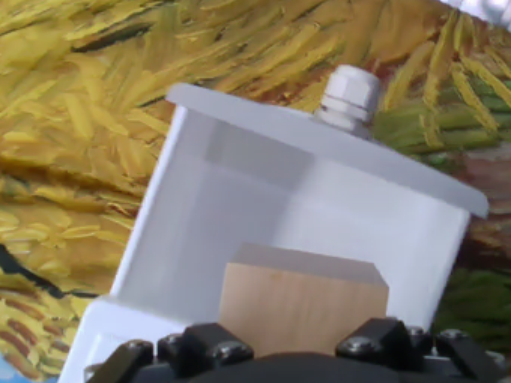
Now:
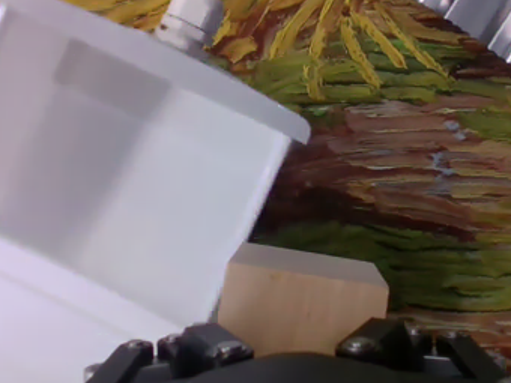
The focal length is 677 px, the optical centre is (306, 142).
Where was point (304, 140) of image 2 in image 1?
[481, 212]
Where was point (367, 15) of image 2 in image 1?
[478, 59]
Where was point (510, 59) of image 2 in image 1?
out of view
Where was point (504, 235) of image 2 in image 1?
out of view
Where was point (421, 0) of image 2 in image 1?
out of view
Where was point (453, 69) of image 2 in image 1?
out of view
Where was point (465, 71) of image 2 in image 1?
out of view
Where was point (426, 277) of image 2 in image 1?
out of view
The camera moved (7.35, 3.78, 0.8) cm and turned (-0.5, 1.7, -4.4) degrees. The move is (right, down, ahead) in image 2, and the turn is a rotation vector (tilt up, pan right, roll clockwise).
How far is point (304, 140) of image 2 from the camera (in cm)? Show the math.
In image 1: (481, 212)
Lens distortion: small
Corrected for the turn = (481, 212) rotated by (0.5, -1.7, 4.4) degrees = (454, 218)
Parallax in x = 454 - 304 = 150 px
Pixels from centre = 454 - 306 = 148 px
Depth = (focal length * move right - pixels from centre * move ahead) / parallax = (677 * 7.35 - 148 * 0.8) / 150 = (4975.95 - 118.4) / 150 = 4857.55 / 150 = 32.4 cm
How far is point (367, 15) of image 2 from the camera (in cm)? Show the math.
In image 1: (478, 59)
Lens distortion: small
Corrected for the turn = (478, 59) rotated by (0.5, -1.7, 4.4) degrees = (463, 66)
Parallax in x = 463 - 367 = 96 px
Pixels from centre = 463 - 306 = 157 px
Depth = (focal length * move right - pixels from centre * move ahead) / parallax = (677 * 7.35 - 157 * 0.8) / 96 = (4975.95 - 125.6) / 96 = 4850.35 / 96 = 50.5 cm
